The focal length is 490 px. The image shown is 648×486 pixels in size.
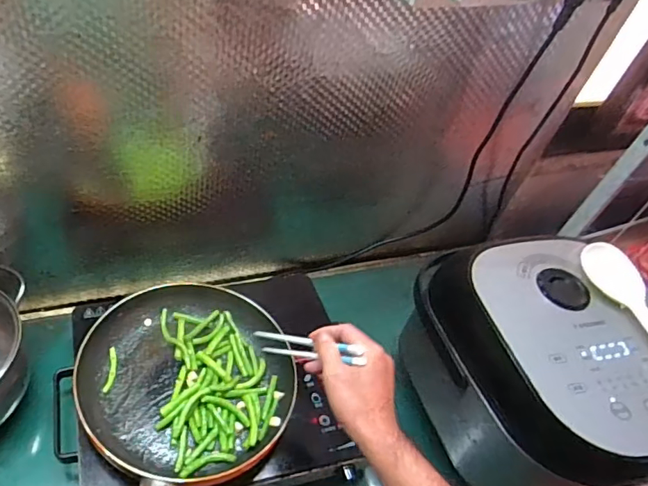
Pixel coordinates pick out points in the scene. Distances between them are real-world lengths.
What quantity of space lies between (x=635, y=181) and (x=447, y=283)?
18.12 inches

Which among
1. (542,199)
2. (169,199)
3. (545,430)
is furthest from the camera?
(542,199)

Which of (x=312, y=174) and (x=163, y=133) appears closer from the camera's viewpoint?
(x=163, y=133)

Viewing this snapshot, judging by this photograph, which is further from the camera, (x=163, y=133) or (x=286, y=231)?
(x=286, y=231)

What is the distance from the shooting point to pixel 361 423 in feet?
1.572

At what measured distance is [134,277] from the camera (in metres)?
0.812

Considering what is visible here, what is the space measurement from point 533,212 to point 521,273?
56.9cm

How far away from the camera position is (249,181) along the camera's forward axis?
766 millimetres

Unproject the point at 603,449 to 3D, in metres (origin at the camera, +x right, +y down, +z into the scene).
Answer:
(0.272, 0.209, 0.545)

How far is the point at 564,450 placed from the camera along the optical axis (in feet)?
1.859

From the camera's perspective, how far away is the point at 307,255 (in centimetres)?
97.1

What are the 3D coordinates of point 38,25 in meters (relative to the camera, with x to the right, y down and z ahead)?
(-0.307, -0.235, 0.490)

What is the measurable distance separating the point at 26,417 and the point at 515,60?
90.3 cm

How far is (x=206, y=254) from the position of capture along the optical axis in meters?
0.851

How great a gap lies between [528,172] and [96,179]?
2.665 feet

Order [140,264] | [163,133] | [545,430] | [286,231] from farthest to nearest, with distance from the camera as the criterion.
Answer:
[286,231] > [140,264] > [163,133] > [545,430]

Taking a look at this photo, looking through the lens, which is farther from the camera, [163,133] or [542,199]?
[542,199]

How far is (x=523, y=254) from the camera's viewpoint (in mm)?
704

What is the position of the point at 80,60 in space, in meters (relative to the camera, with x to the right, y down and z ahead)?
(-0.282, -0.211, 0.533)

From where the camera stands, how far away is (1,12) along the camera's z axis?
46.6 cm

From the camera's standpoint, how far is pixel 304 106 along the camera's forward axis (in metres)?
0.708

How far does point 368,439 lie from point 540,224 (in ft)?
2.849

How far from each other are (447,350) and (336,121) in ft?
1.181
